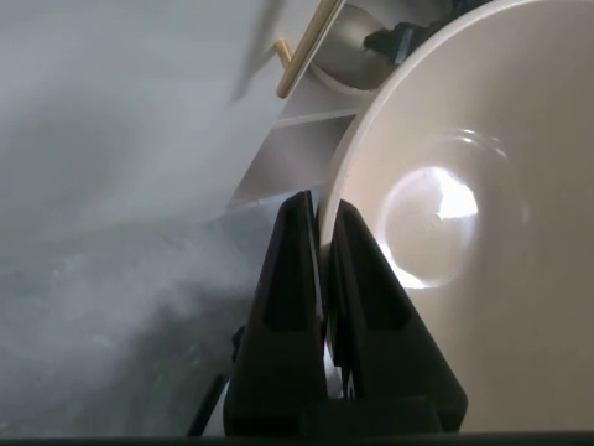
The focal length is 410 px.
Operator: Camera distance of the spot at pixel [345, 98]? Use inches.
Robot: 22.9 in
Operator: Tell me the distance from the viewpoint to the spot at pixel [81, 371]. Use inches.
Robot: 27.3 in
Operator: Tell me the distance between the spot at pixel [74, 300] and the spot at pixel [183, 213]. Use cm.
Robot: 26.8 cm
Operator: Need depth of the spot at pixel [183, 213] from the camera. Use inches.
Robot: 25.6 in
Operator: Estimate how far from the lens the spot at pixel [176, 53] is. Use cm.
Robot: 26.8 cm
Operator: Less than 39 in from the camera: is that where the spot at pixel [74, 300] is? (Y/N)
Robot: Y
